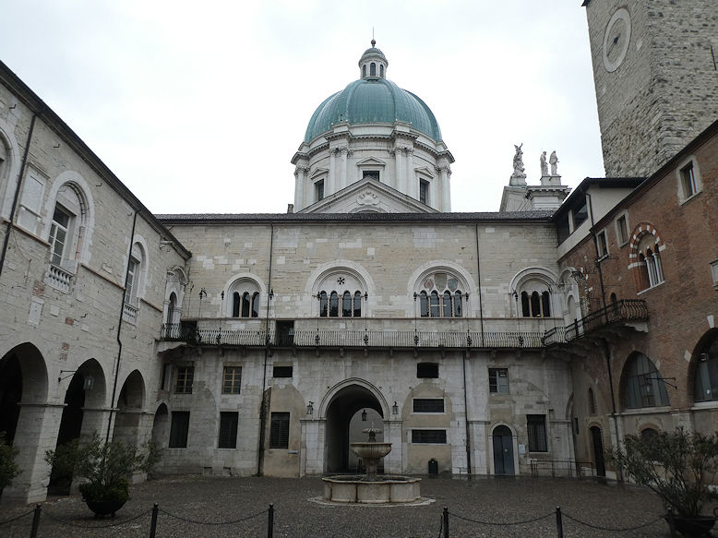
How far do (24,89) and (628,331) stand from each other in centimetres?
2069

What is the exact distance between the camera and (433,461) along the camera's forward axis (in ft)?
80.7

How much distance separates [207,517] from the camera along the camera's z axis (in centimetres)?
1341

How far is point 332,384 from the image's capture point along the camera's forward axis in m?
25.5

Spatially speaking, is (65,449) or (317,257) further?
(317,257)

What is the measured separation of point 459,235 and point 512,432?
9696mm

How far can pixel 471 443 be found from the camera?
2477 centimetres

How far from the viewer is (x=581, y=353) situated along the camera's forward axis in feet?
78.6

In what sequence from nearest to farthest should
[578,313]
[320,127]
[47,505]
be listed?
1. [47,505]
2. [578,313]
3. [320,127]

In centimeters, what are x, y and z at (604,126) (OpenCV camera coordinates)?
(1323, -767, 2998)

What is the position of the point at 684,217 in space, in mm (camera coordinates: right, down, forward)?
(10289, -1635, 17562)

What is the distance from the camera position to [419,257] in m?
27.8

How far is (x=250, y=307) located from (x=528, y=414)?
14020mm

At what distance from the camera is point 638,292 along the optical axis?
19.9 meters

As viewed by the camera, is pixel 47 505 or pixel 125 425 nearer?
pixel 47 505

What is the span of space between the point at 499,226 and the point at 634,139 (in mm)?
7556

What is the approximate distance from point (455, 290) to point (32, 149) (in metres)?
18.9

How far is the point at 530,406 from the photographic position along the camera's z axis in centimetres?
2536

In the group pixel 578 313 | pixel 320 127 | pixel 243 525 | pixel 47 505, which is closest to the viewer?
pixel 243 525

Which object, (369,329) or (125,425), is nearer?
(125,425)

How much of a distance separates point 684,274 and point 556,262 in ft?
33.0

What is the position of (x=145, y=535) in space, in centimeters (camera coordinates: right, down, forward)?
(-435, 543, 1131)

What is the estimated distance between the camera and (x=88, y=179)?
1856cm
